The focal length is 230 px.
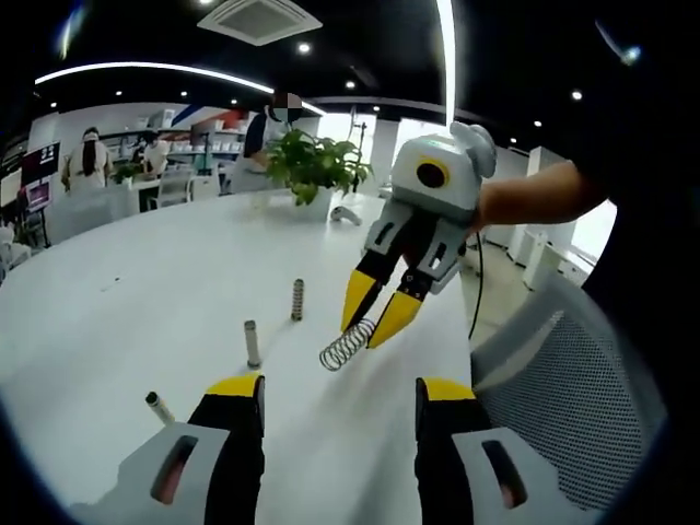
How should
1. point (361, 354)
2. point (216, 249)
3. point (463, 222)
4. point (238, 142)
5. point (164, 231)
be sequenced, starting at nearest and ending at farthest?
point (463, 222)
point (361, 354)
point (216, 249)
point (164, 231)
point (238, 142)

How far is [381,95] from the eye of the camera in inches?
150.86

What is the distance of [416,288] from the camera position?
0.550ft

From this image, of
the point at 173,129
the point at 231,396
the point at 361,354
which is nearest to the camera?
the point at 231,396

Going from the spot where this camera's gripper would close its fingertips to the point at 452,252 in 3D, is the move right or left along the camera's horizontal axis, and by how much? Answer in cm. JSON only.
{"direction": "right", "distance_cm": 8.2}

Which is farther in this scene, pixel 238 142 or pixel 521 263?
pixel 238 142

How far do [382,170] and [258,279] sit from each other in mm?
5146

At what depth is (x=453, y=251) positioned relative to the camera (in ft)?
0.57

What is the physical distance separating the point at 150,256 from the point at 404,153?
53.5cm

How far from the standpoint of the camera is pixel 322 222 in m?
0.79

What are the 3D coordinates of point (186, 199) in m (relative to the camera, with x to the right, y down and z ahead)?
(-1.965, -0.875, 2.247)

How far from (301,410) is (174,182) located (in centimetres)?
294.4

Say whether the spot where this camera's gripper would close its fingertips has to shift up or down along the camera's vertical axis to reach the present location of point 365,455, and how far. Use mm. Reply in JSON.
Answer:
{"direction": "down", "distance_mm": 92}

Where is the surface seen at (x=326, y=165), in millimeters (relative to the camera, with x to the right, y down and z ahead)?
(-66, -343, 698)

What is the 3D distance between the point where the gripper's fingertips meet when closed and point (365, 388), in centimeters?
11.5

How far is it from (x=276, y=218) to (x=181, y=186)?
2335 mm

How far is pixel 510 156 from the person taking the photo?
3.87 m

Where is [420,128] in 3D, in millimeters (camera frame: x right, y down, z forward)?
(1644, -3172, 4263)

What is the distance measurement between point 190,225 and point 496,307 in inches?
109.12

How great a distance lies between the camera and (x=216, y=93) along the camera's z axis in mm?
3337

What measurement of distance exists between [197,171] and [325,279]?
144.10 inches

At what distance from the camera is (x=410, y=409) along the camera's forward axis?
0.629ft

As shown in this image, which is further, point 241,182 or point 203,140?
point 203,140

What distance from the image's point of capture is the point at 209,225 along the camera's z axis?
2.042ft

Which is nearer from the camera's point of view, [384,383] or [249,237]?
[384,383]

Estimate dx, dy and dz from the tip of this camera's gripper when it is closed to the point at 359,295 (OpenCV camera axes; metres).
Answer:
(0.006, -0.040, 0.056)

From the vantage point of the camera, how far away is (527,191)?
0.22 m
